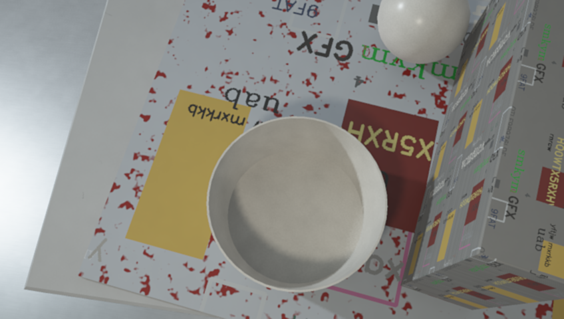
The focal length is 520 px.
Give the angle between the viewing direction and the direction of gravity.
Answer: 18 deg
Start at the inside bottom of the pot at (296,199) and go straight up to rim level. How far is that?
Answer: 4.0cm
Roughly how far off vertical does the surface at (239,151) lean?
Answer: 9 deg
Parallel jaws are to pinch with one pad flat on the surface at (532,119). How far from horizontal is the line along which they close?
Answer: 90 deg
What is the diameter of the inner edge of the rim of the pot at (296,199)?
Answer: 10.2cm
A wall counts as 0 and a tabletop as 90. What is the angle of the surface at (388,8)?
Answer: 28 deg
